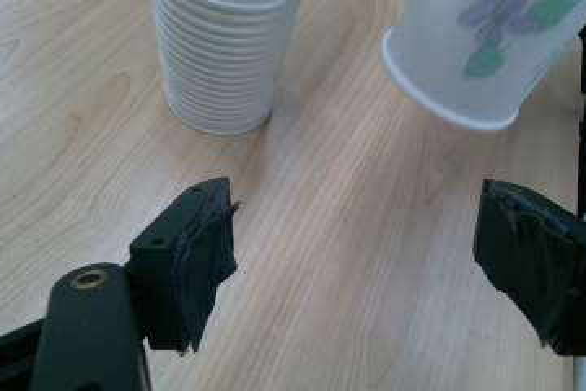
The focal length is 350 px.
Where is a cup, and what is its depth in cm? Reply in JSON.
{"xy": [223, 36], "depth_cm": 16.3}
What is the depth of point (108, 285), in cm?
6.5
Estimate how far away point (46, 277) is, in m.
0.168
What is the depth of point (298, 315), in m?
0.193
